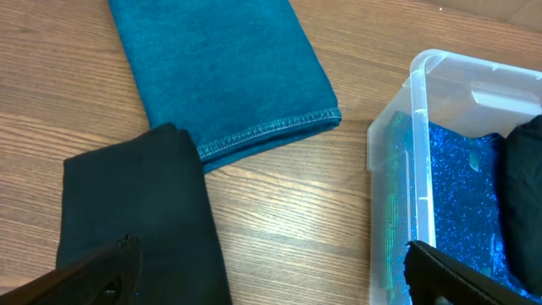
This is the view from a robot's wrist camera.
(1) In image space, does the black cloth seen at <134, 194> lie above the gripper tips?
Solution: yes
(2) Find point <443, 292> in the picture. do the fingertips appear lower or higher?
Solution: higher
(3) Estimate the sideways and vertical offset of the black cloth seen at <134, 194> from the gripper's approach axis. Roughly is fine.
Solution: 13 centimetres to the left, 8 centimetres down
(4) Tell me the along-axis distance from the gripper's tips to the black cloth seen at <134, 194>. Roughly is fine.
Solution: 15 centimetres
